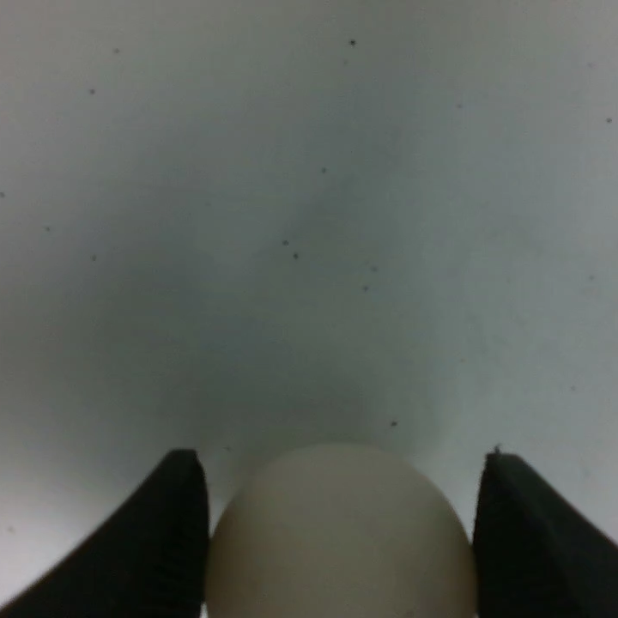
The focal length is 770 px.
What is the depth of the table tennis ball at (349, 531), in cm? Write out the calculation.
Real span ≈ 3.6 cm
Endpoints: (215, 531), (463, 531)
Span in the image = 463 − 215 = 248 px
Depth = focal length × real span / span in the image = 770 × 3.6 / 248 = 11.2 cm
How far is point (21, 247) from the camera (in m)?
0.124
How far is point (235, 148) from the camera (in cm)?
12.7
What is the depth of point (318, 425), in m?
0.132
